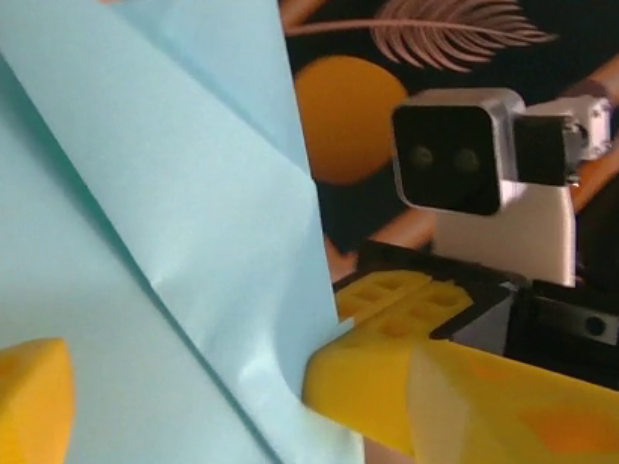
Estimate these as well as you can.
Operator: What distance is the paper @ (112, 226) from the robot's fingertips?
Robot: 5.2 centimetres
